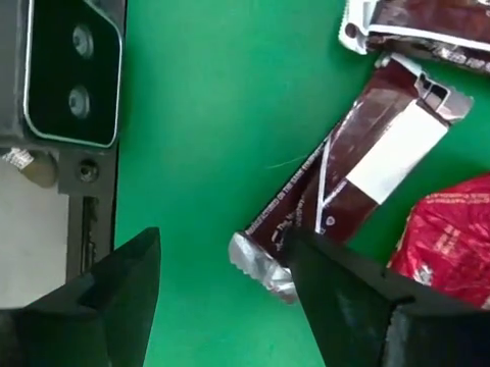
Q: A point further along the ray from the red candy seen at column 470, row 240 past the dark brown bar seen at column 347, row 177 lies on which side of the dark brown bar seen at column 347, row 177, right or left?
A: left
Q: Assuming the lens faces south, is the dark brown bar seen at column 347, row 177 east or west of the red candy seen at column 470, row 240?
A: east
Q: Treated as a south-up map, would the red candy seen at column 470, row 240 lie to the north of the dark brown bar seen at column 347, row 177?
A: yes
